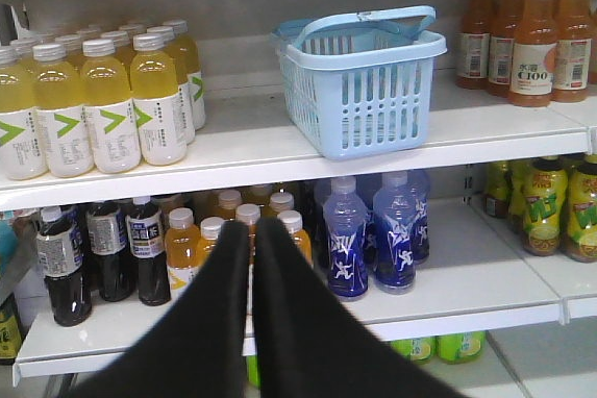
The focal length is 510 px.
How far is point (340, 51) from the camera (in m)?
0.90
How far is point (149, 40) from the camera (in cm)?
69.8
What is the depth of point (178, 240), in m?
0.83
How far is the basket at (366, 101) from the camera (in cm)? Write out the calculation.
Physical size ≈ 19.2 cm
Edges: (356, 13), (373, 153)
Apparent size = √((373 − 356)² + (153 − 13)²) = 141 px
Distance from the camera = focal length × physical size ÷ apparent size = 510 × 19.2 ÷ 141 = 69.4 cm
